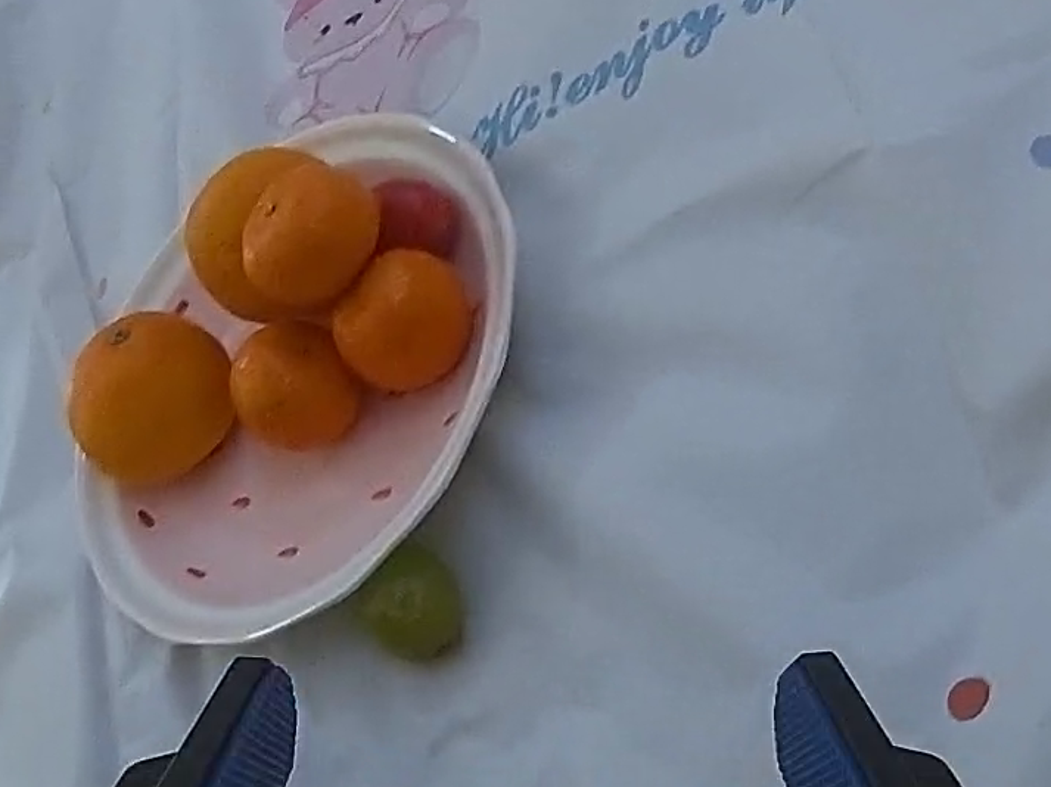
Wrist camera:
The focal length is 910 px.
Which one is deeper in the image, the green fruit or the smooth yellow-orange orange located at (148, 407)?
the smooth yellow-orange orange
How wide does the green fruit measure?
30 mm
